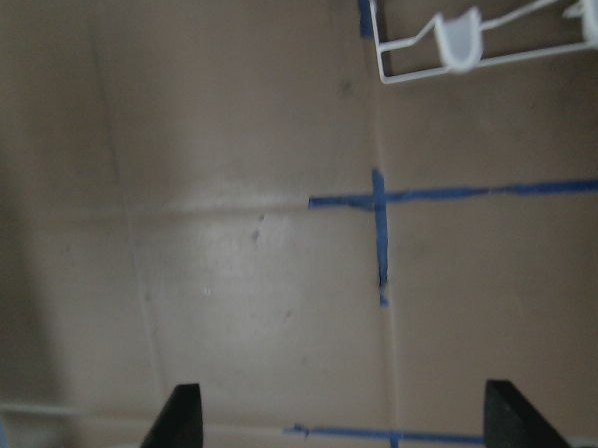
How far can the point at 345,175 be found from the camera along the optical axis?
41.5cm

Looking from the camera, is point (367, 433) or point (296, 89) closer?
point (296, 89)

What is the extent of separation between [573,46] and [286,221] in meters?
0.27

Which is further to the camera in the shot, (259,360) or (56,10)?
(259,360)

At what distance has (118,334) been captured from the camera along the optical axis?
52.3cm

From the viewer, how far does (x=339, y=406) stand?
49.8 cm

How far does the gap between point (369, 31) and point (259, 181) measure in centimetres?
16.0

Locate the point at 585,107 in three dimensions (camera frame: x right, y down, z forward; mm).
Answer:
(224, -91, 359)

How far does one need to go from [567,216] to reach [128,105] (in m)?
0.40

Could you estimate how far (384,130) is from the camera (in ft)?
1.30

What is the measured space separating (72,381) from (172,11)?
1.431ft

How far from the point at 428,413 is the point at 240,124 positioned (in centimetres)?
34.6

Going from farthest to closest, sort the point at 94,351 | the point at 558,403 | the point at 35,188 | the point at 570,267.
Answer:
the point at 94,351
the point at 35,188
the point at 558,403
the point at 570,267

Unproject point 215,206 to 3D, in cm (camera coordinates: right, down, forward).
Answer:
(-8.0, -1.7, 44.9)

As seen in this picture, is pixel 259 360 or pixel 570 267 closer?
pixel 570 267

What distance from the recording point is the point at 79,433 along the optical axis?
1.929ft

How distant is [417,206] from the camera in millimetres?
411

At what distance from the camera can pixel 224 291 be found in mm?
478

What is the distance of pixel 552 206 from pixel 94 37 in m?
0.43

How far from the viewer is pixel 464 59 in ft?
1.13

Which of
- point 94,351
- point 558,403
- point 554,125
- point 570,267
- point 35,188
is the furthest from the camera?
point 94,351

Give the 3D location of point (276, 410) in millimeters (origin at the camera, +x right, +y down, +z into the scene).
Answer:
(-25, 207, 515)

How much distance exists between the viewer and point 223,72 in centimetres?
40.6
